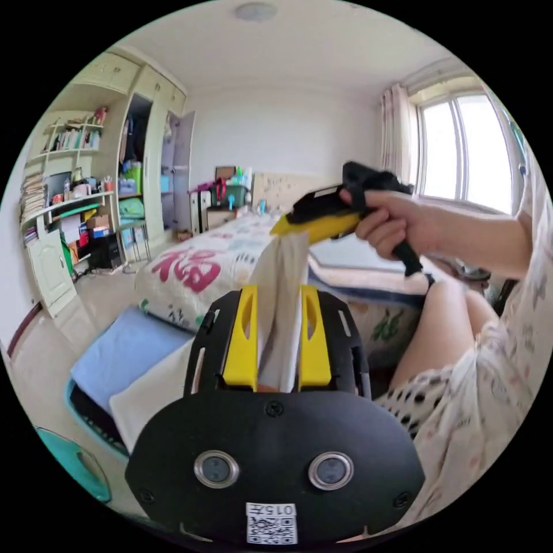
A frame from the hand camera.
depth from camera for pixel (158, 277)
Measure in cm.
40.6
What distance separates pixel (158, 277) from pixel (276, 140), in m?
3.204
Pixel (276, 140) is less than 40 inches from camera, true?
Nope.
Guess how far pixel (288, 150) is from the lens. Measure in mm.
2363
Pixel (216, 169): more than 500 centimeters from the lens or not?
Nope.
